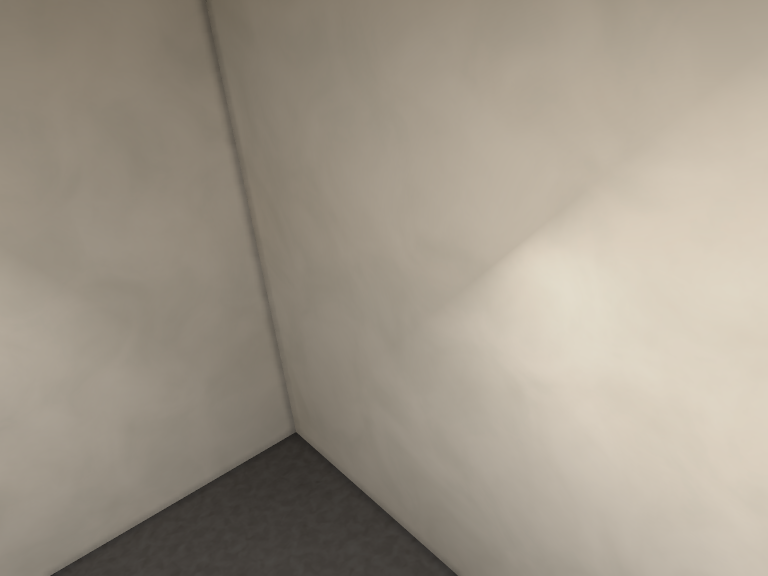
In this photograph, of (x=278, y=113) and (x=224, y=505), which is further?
(x=224, y=505)

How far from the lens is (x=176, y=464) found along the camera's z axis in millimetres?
2850

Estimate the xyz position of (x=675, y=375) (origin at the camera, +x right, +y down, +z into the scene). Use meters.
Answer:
(0.599, 0.180, 1.331)

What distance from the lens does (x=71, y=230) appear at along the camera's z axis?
224.7 centimetres

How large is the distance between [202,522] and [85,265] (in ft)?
4.031

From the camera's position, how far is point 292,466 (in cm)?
304.3

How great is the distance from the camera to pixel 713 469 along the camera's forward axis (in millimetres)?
1346

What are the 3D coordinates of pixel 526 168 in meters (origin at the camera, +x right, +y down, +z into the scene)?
(0.315, -0.264, 1.431)

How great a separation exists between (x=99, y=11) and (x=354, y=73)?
0.937m

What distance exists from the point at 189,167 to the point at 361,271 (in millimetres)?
825

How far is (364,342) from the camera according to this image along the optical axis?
2.327 m

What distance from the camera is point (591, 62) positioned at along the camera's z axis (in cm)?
121.0

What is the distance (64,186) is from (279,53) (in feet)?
2.824

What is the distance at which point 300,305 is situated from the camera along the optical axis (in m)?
2.634

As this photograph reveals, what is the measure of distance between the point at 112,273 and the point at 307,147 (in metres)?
0.895

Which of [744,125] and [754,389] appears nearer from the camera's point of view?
[744,125]

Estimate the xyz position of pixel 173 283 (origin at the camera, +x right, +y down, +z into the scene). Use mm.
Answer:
(-832, -18, 2559)

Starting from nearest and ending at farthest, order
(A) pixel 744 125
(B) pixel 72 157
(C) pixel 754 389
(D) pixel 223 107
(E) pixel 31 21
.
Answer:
(A) pixel 744 125 < (C) pixel 754 389 < (E) pixel 31 21 < (B) pixel 72 157 < (D) pixel 223 107

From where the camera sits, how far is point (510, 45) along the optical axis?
133.9 centimetres

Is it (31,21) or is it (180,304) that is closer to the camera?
(31,21)

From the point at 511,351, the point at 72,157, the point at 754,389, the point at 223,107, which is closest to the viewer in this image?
the point at 754,389

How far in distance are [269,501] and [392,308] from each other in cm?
128.9

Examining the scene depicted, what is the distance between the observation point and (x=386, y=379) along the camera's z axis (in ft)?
7.557
